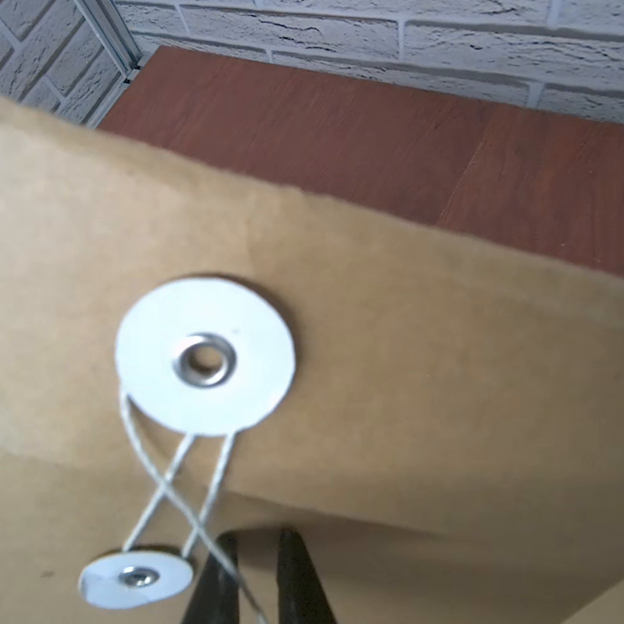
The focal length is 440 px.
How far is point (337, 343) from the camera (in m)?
0.06
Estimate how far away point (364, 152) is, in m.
0.46
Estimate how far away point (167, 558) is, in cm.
9.2
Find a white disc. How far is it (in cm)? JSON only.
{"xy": [186, 309], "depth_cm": 5.8}
